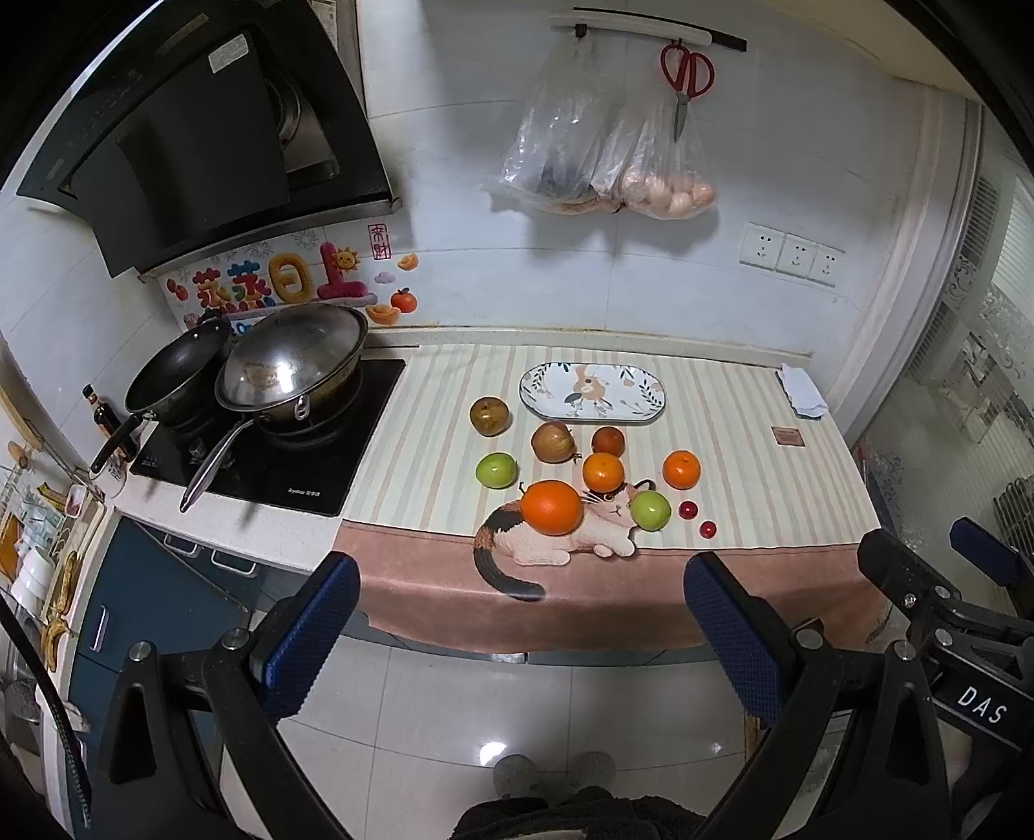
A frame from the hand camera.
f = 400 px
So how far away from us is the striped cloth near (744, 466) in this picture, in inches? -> Roughly 24.5 in.
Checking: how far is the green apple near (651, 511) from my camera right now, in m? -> It's 0.533 m away.
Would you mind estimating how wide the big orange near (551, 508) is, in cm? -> I'd say 8.5 cm.
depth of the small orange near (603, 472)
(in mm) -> 575 mm or so.
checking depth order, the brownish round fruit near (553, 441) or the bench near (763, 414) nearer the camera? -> The brownish round fruit, I think.
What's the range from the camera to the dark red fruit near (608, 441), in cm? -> Maybe 61.6 cm.
